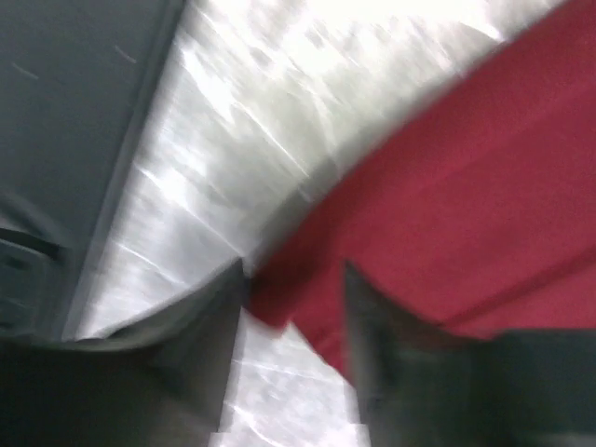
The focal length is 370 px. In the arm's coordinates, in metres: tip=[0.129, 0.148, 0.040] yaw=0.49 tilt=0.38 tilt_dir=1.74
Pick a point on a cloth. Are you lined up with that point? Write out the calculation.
Cloth: at (467, 218)
Where the gripper would land: (286, 229)
Offset right in the image ≈ 0.082 m
Offset up in the image ≈ 0.007 m
Image right, in the arm's axes = (cos(yaw), sin(yaw)) = (cos(0.49), sin(0.49)) = (0.882, 0.471)
Image up, in the arm's axes = (-sin(yaw), cos(yaw)) = (-0.471, 0.882)
Move = offset right × image right + offset up × image up = 0.082 × (0.882, 0.471) + 0.007 × (-0.471, 0.882) = (0.069, 0.045) m
Target = tip + move = (0.129, 0.148) + (0.069, 0.045) = (0.198, 0.193) m
Distance to move = √(0.069² + 0.045²) = 0.082 m
Lined up (within 0.02 m)? 0.082 ≥ 0.02, so no
